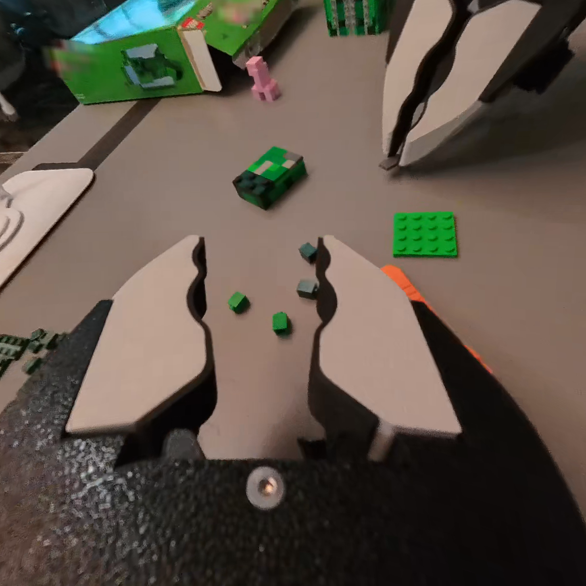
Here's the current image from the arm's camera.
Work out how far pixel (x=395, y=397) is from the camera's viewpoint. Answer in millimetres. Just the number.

72

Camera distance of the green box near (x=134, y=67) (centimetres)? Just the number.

37.5

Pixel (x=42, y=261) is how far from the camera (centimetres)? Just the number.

27.5

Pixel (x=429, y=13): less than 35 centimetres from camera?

yes

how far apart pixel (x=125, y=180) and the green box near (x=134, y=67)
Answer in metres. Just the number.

0.187

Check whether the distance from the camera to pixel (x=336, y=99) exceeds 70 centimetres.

no

